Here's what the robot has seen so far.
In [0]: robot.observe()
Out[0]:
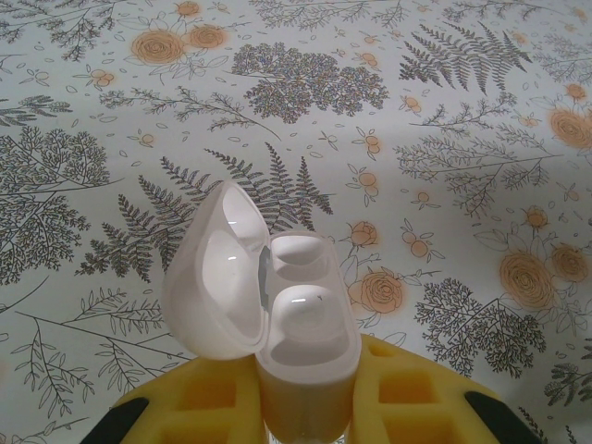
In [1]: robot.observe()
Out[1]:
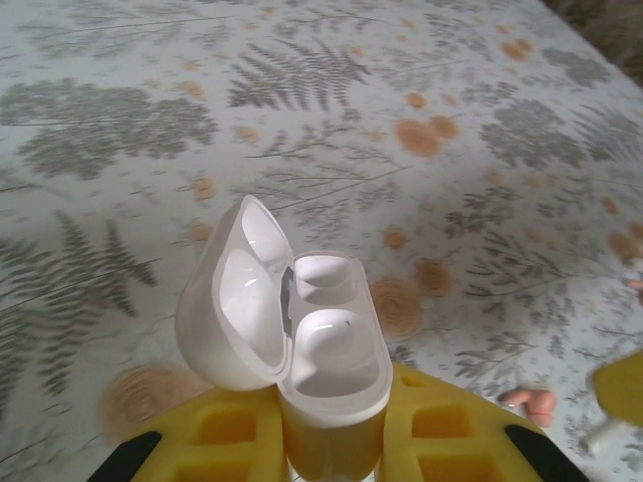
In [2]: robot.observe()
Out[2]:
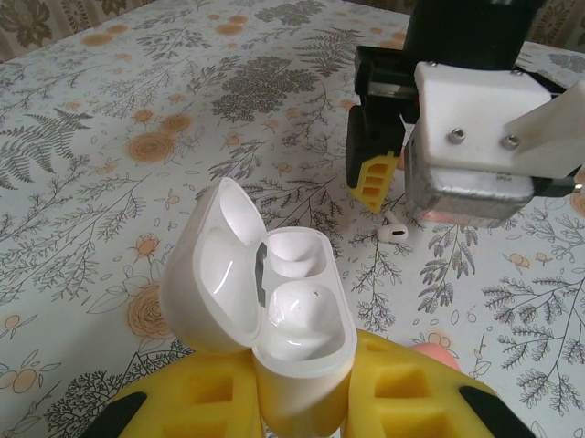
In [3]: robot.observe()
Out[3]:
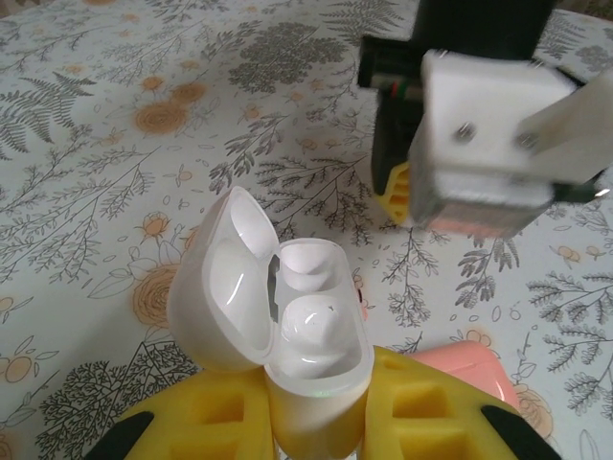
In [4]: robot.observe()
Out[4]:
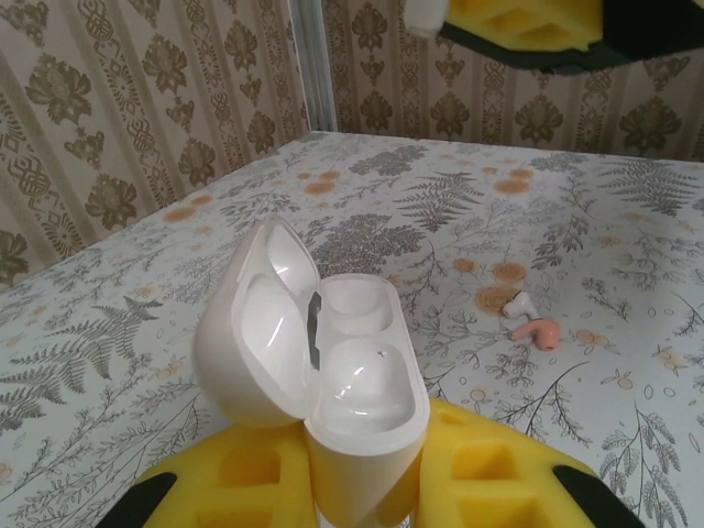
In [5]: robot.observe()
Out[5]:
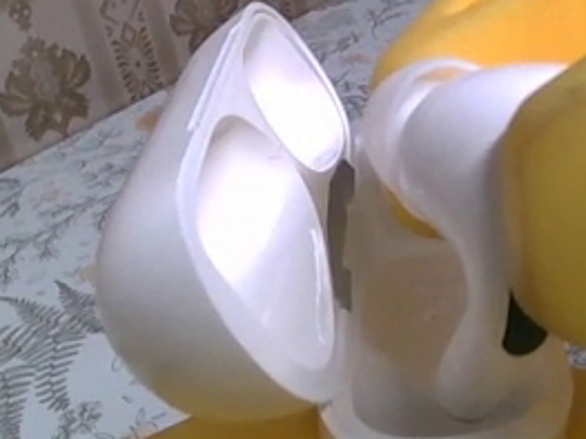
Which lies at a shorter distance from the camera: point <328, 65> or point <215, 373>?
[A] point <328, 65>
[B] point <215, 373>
B
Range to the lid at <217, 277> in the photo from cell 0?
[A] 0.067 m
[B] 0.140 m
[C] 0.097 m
A
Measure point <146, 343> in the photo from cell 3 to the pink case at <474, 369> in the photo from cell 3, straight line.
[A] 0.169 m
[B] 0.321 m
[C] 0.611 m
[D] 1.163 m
A
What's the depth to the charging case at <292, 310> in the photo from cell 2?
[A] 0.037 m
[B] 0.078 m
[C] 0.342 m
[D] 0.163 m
B
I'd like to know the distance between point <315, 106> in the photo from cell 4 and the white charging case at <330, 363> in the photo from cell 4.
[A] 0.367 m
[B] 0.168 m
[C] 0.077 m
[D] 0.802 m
D
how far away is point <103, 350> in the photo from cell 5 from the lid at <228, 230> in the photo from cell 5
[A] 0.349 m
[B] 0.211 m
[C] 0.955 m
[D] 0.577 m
A
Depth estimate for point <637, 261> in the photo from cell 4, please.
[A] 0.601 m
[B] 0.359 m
B
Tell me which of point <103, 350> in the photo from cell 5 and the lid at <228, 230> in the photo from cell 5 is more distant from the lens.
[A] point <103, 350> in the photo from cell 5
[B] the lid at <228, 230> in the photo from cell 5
A
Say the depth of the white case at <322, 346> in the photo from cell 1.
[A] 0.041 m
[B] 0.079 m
B
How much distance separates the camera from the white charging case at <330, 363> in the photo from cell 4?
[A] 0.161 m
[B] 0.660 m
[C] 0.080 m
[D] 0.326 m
C
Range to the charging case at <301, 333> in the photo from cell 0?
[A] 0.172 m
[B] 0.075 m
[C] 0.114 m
B
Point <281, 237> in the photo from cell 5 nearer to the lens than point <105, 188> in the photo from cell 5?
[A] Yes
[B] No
A
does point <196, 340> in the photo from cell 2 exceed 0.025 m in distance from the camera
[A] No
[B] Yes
B
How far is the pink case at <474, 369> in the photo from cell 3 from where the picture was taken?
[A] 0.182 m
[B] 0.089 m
A
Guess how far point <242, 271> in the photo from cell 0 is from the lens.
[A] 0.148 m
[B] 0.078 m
B
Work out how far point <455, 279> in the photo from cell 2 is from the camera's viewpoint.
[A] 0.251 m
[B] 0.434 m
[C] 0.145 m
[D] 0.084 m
A
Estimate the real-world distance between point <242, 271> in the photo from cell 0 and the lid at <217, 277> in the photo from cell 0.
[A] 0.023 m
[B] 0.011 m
B
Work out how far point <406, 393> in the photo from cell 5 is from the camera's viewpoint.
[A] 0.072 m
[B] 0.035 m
A
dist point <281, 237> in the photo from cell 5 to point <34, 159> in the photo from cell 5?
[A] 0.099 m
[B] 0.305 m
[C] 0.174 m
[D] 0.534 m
D
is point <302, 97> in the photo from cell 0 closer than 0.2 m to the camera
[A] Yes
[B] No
B
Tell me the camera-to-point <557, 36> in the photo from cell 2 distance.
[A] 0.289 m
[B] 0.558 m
B
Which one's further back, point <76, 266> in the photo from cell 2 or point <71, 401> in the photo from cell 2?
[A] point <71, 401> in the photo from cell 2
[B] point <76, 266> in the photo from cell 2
B
